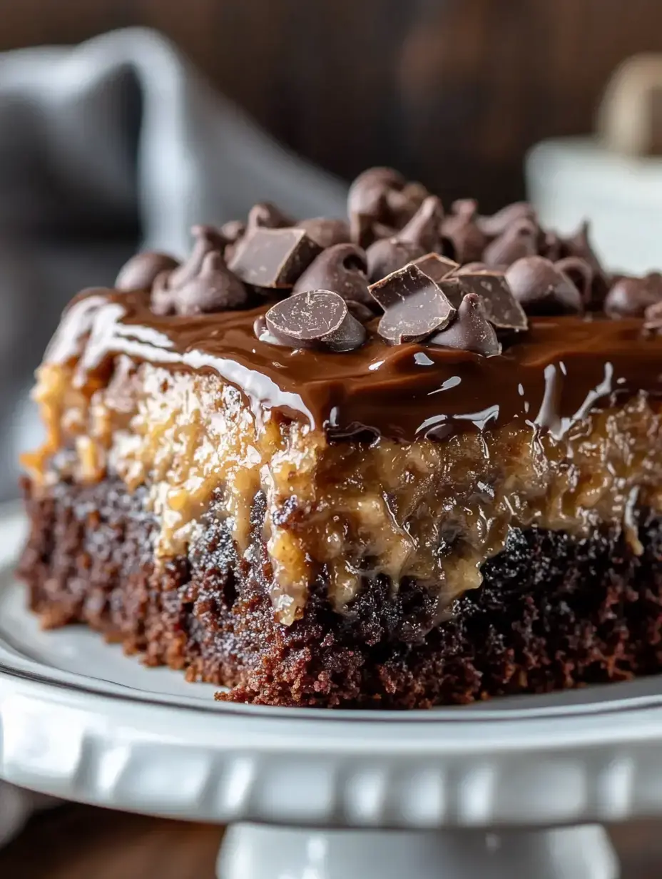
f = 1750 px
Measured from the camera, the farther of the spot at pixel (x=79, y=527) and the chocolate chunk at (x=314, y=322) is the spot at pixel (x=79, y=527).
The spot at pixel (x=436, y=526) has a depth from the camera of 0.245 m.
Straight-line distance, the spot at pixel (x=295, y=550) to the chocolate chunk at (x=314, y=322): 0.032 m.
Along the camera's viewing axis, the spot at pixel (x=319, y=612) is 0.244 m out.
